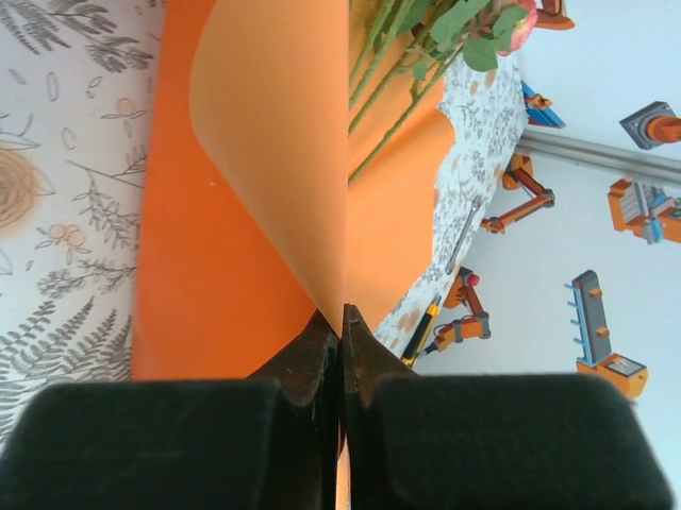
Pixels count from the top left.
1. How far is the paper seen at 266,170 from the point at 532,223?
820 millimetres
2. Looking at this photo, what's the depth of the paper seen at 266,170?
140 millimetres
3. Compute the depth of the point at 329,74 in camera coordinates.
141 millimetres
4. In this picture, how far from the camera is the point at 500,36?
419 millimetres
